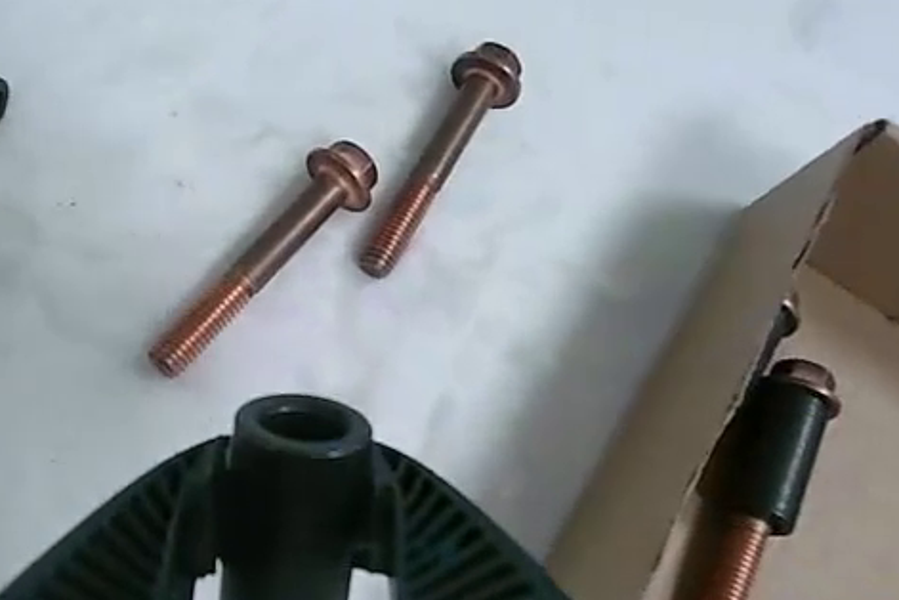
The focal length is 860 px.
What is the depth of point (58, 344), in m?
0.208
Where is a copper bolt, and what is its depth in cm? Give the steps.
Pixel: (487, 73)
Opposite edges: (364, 245), (508, 49)
Size in pixels = sqrt((508 - 364)^2 + (245 - 49)^2) = 243 px
Actual size ≈ 7.1 cm
Distance from the camera = focal length * actual size / size in pixels = 860 * 7.1 / 243 = 25.1 cm
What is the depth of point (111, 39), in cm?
23.4
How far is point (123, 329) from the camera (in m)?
0.212
